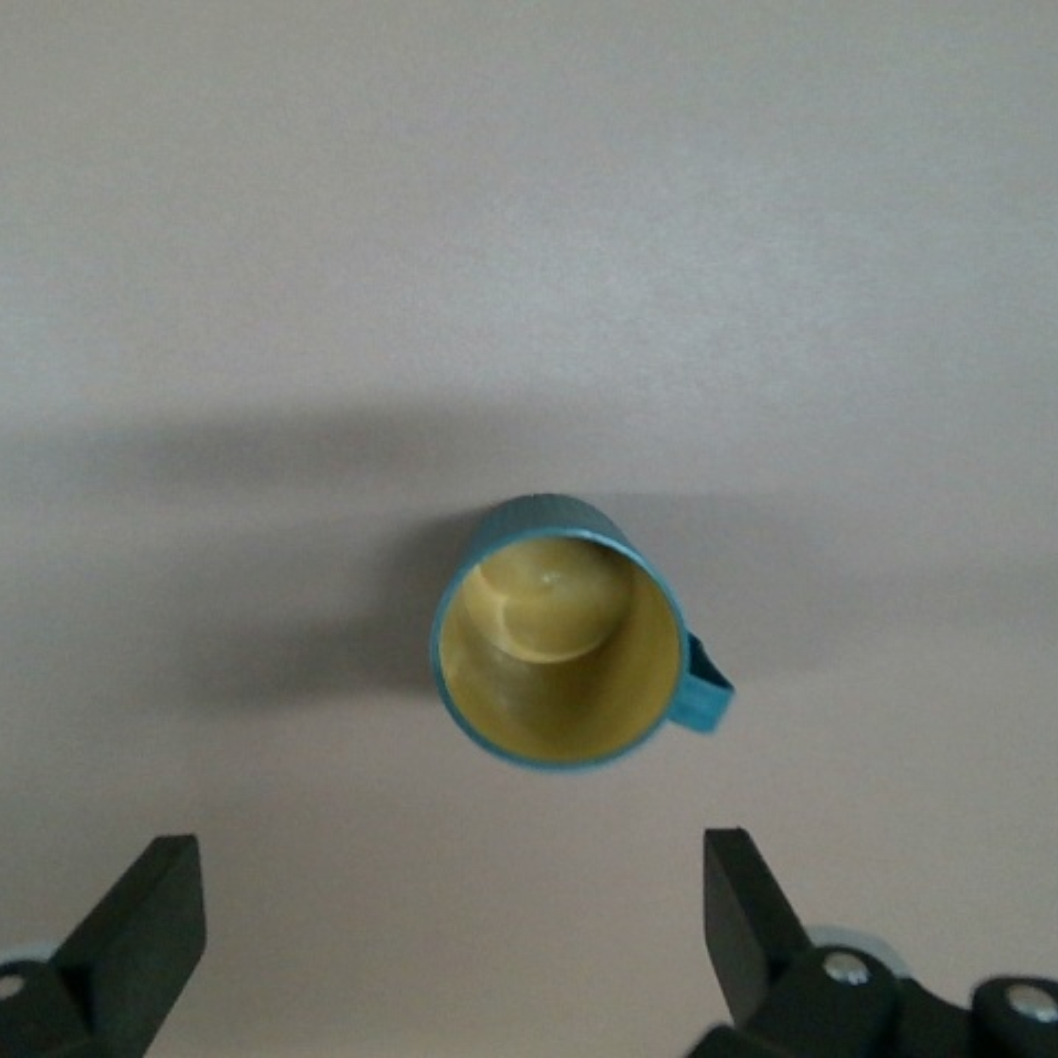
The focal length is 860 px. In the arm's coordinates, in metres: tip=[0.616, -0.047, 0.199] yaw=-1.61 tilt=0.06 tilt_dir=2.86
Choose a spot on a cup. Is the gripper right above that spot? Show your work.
Cup: at (563, 649)
Going straight down, the gripper lands at: (489, 586)
Gap right in the image ≈ 0.031 m
Gap up in the image ≈ -0.029 m
Image right, in the arm's axes = (cos(yaw), sin(yaw)) = (cos(-1.61), sin(-1.61)) = (-0.039, -0.999)
Image up, in the arm's axes = (-sin(yaw), cos(yaw)) = (0.999, -0.039)
Move = gap right * image right + gap up * image up = 0.031 * (-0.039, -0.999) + (-0.029) * (0.999, -0.039) = (-0.030, -0.030) m
New position = tip + move = (0.616, -0.047) + (-0.030, -0.030) = (0.586, -0.077) m
Length of the move = sqrt((-0.030)^2 + (-0.030)^2) = 0.042 m
Lined up (within 0.02 m)? 0.042 >= 0.02, so no
